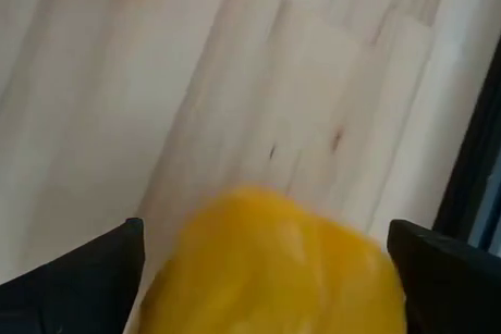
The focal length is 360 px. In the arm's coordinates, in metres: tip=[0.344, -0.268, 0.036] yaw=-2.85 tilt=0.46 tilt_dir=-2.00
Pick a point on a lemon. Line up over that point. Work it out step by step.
Lemon: at (268, 279)
Going straight down, the gripper lands at: (273, 231)
Offset right in the picture ≈ -0.006 m
Offset up in the picture ≈ -0.012 m
Picture right, in the arm's axes = (cos(yaw), sin(yaw)) = (cos(-2.85), sin(-2.85)) = (-0.958, -0.287)
Picture up, in the arm's axes = (-sin(yaw), cos(yaw)) = (0.287, -0.958)
Move = offset right * picture right + offset up * picture up = -0.006 * (-0.958, -0.287) + (-0.012) * (0.287, -0.958) = (0.002, 0.013) m
Target = tip + move = (0.344, -0.268) + (0.002, 0.013) = (0.346, -0.255) m
Distance to move = sqrt(0.002^2 + 0.013^2) = 0.013 m
Lined up before moving (within 0.02 m)? 0.013 < 0.02, so yes
